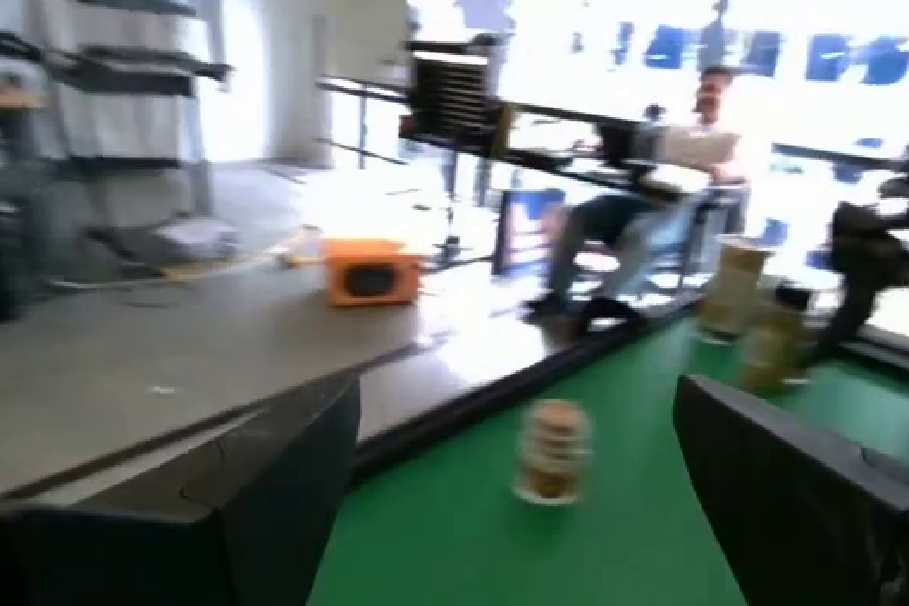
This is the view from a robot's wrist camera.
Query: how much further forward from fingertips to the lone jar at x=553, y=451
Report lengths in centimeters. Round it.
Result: Around 19cm.
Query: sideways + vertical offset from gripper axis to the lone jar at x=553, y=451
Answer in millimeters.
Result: Right: 41mm; down: 148mm.
